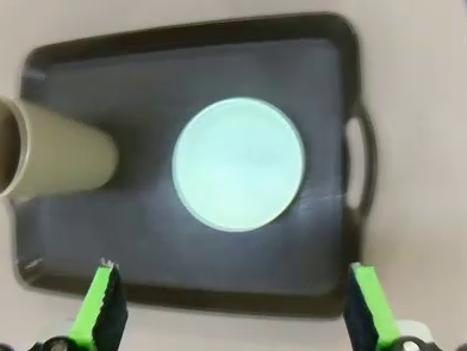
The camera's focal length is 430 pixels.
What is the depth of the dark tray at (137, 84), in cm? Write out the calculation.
Physical size ≈ 28.7 cm
Opposite edges: (184, 305), (193, 25)
Size in the image = √((193 − 184)² + (305 − 25)²) = 280 px
Distance = focal length × physical size / size in the image = 430 × 28.7 / 280 = 44.1 cm
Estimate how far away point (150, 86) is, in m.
0.47
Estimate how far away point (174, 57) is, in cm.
46.1
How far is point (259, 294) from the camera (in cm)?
41.5
